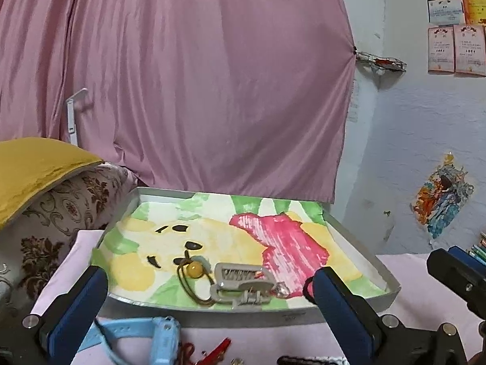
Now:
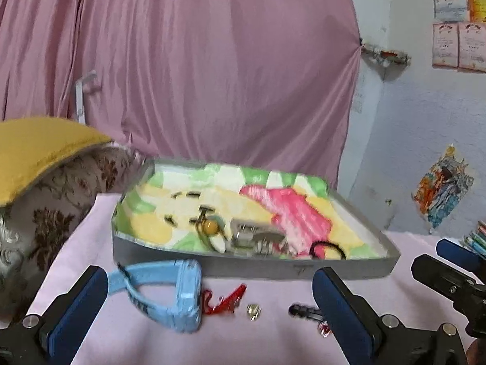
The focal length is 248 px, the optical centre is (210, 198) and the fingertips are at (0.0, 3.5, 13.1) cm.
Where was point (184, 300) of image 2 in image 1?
out of view
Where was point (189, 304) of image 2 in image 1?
out of view
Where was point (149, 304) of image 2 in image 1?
out of view
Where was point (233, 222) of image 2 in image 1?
[218, 267]
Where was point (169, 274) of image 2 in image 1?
[147, 329]
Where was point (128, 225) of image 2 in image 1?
[108, 269]
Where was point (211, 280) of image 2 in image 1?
[193, 331]
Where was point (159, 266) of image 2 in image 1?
[136, 321]
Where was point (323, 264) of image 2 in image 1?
[316, 310]
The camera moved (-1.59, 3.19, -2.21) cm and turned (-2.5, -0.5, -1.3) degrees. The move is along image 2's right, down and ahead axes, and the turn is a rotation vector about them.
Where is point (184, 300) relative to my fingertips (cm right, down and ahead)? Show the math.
In image 1: out of view, so can't triangulate
Depth: about 15.7 cm
Right of the camera: about -1.8 cm
Down from the camera: about 6.8 cm
Offset = (right, down, depth) - fingertips = (-1.8, 6.8, 15.7) - (0.0, 3.5, 13.1) = (-1.8, 3.3, 2.6) cm
Between the fingers? no
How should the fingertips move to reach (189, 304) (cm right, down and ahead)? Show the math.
In image 1: out of view, so can't triangulate
Depth: about 15.5 cm
Right of the camera: about -1.4 cm
Down from the camera: about 7.1 cm
Offset = (right, down, depth) - fingertips = (-1.4, 7.1, 15.5) - (0.0, 3.5, 13.1) = (-1.4, 3.6, 2.4) cm
Between the fingers? no
